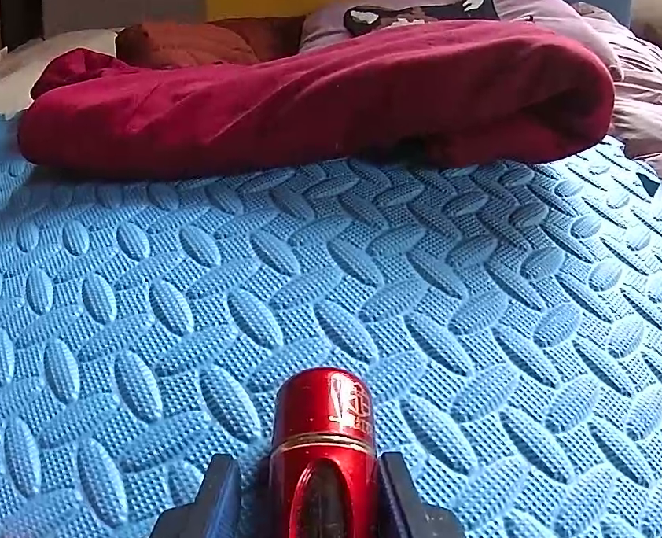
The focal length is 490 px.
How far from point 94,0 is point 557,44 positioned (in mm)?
916

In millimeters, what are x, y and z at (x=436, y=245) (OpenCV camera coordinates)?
(44, -10, 199)

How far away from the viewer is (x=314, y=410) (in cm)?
11.4

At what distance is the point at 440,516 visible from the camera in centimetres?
8.8

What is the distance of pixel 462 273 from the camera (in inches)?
7.35

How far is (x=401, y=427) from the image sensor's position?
0.135 metres

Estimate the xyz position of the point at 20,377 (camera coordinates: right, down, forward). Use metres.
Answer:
(-0.112, 0.036, 0.145)

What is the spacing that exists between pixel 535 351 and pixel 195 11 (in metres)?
0.858

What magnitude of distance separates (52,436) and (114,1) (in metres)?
0.923

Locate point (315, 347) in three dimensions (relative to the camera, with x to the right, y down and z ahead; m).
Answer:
(-0.005, 0.026, 0.157)

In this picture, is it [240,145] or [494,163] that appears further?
[494,163]

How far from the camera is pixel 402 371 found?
0.150m

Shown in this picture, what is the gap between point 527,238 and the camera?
0.205m

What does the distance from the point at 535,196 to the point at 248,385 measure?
0.176 m

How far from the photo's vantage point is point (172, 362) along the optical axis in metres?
0.151

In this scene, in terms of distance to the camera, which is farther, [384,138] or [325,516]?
[384,138]

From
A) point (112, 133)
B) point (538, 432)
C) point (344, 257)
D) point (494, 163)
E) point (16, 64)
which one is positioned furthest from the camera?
point (16, 64)

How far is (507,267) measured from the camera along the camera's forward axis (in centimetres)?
19.0

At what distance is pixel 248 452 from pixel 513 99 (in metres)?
0.187

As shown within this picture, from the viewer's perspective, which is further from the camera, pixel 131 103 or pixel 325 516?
pixel 131 103

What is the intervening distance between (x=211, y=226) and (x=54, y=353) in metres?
0.087

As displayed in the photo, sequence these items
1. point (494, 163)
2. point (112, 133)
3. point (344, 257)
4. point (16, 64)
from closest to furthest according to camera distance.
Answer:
point (344, 257) < point (112, 133) < point (494, 163) < point (16, 64)

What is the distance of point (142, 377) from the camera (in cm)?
14.6
